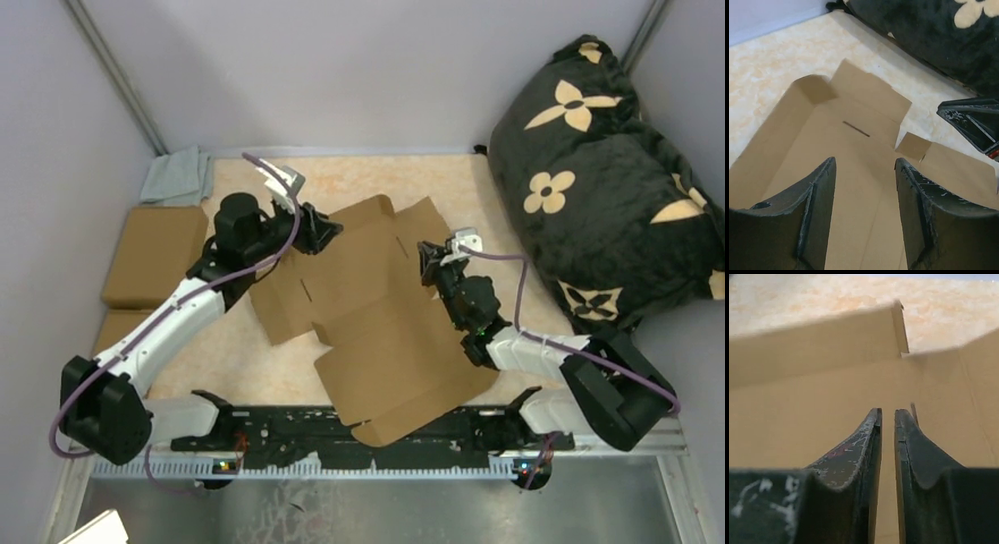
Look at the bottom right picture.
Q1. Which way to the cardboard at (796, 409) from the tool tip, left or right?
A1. left

